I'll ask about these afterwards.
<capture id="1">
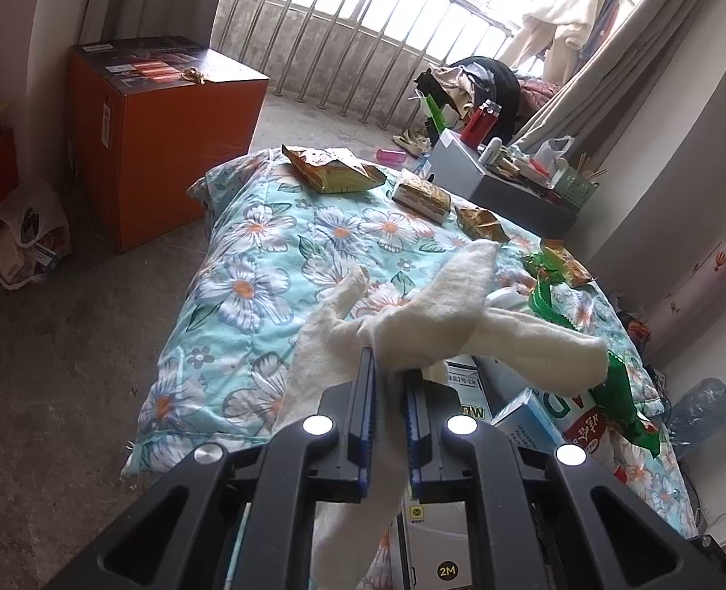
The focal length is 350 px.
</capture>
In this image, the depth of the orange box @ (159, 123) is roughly 61.0 centimetres.
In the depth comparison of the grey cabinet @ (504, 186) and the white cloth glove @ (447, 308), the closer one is the white cloth glove.
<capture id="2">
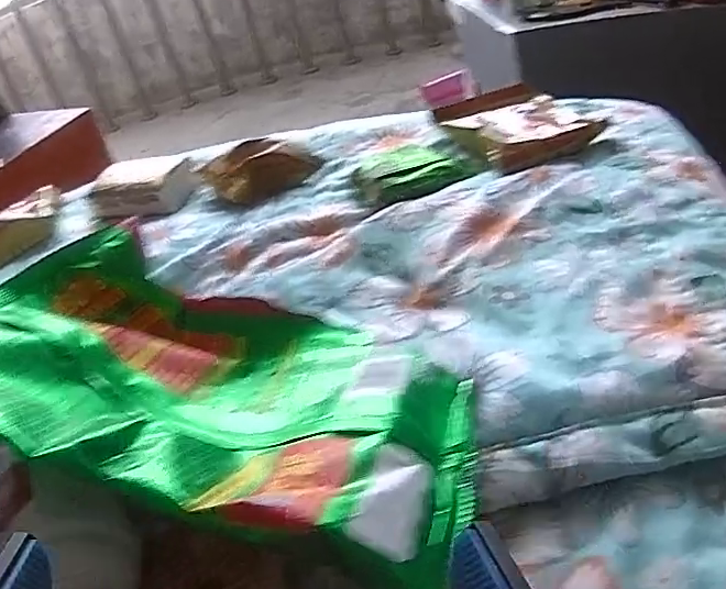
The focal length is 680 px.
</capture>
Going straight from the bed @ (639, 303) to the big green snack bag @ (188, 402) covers 20.3 centimetres.
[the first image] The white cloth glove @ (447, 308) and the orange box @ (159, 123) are 78.5 centimetres apart.
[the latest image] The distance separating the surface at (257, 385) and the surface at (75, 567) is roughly 12.1 centimetres.
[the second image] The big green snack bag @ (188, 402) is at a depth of 26.3 centimetres.
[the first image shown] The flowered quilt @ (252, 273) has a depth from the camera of 25.8 centimetres.
